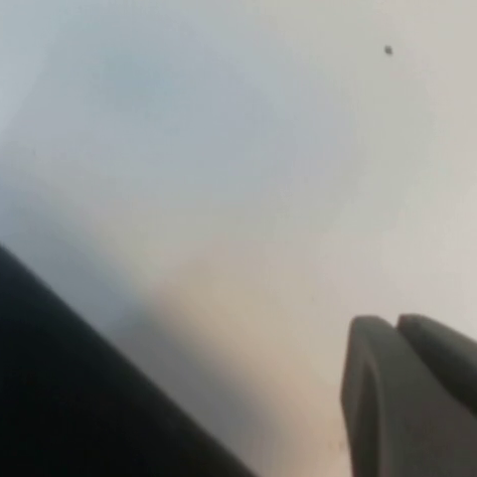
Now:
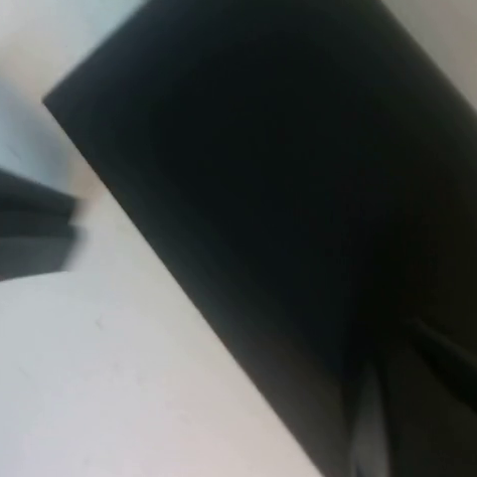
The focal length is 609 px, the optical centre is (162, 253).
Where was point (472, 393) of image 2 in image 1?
on the gripper
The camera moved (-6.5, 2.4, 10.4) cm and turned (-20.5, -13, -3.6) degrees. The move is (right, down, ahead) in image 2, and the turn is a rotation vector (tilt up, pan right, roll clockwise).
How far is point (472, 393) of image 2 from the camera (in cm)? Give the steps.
Same point in image 1: it moves with the camera, so can't triangulate
Depth by eye ≈ 8.7 cm
